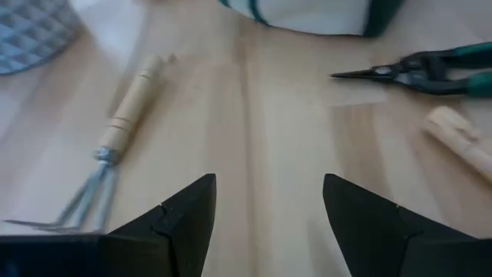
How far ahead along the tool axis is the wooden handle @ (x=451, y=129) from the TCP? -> around 3.8 centimetres
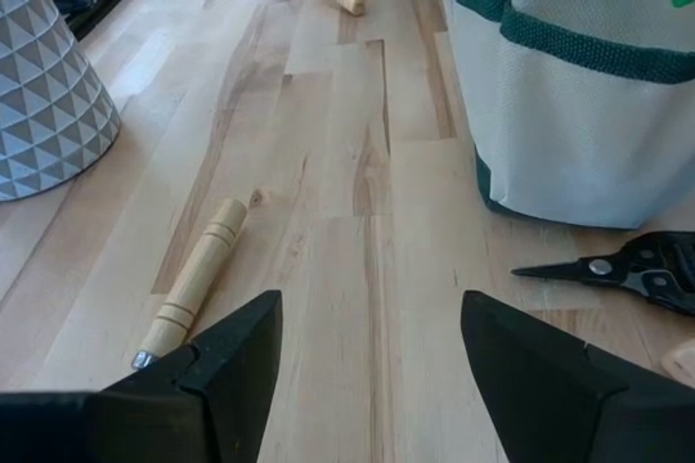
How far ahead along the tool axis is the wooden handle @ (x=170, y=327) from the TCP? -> around 6.9 centimetres
